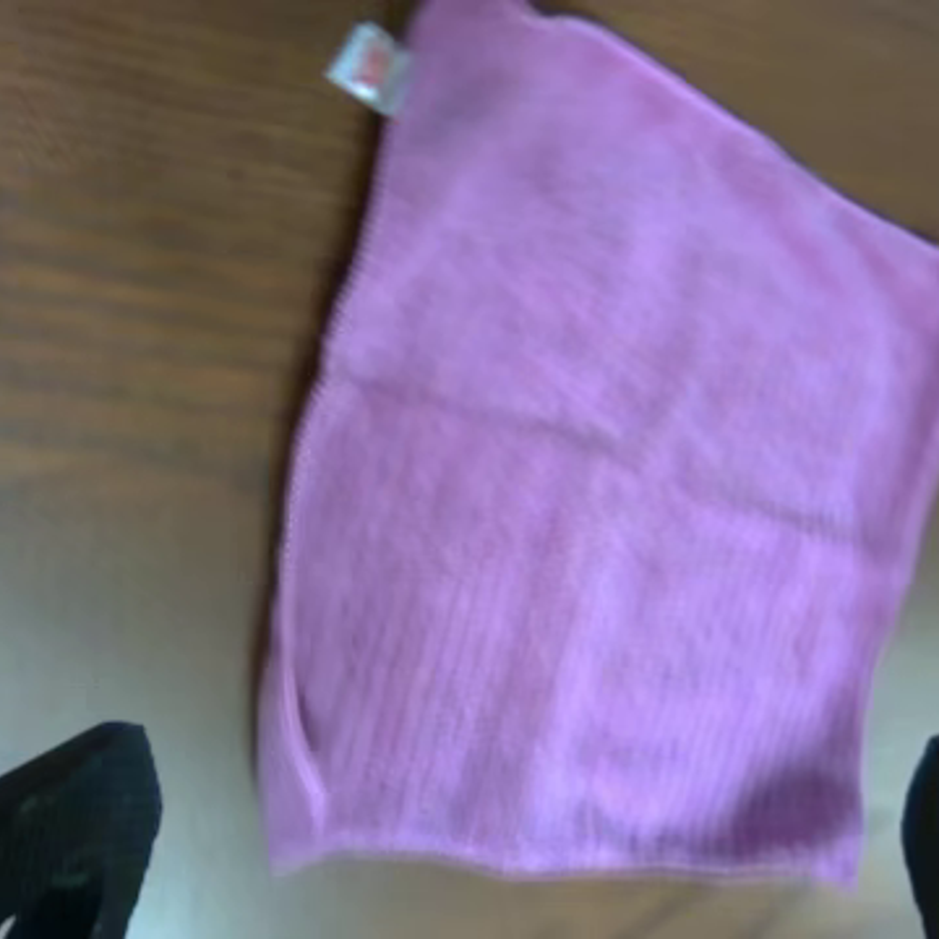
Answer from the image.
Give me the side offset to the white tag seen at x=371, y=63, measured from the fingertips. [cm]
4.9 cm to the left
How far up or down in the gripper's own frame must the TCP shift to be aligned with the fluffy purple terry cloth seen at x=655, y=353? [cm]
3.0 cm down
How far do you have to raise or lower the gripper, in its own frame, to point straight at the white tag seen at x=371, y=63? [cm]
7.1 cm up
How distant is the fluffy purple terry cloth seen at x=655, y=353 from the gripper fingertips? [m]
Approx. 0.249 m
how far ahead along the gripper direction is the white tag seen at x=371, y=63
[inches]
Approx. 8.9 in
